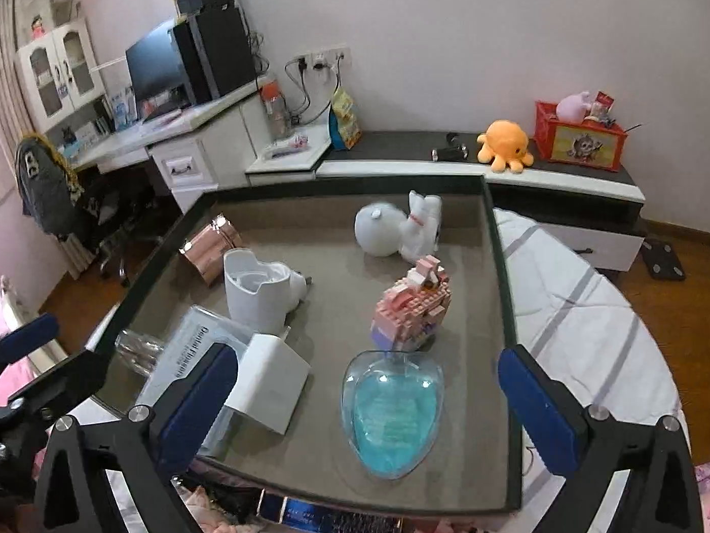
> Reading this image like a line of English text, which would you reach first, the white charger or the pink block model?
the white charger
> After mirroring the image horizontally, which of the two has the smaller x coordinate, the white charger or the white figurine?
the white figurine
